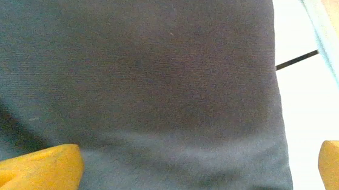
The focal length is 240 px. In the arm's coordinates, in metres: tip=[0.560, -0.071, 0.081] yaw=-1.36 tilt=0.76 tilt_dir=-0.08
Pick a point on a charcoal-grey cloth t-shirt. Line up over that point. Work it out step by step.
Charcoal-grey cloth t-shirt: pixel (151, 59)
Going straight down, the gripper lands at: (172, 145)
Gap right in the picture ≈ -0.016 m
Gap up in the picture ≈ 0.056 m
Picture right, in the arm's axes = (cos(yaw), sin(yaw)) = (cos(-1.36), sin(-1.36)) = (0.209, -0.978)
Picture up, in the arm's axes = (-sin(yaw), cos(yaw)) = (0.978, 0.209)
Move = gap right × picture right + gap up × picture up = -0.016 × (0.209, -0.978) + 0.056 × (0.978, 0.209) = (0.051, 0.027) m
New position = tip + move = (0.560, -0.071) + (0.051, 0.027) = (0.611, -0.044) m
Length of the move = √(0.051² + 0.027²) = 0.058 m
Lined up before the move (within 0.02 m)? 0.058 ≥ 0.02, so no
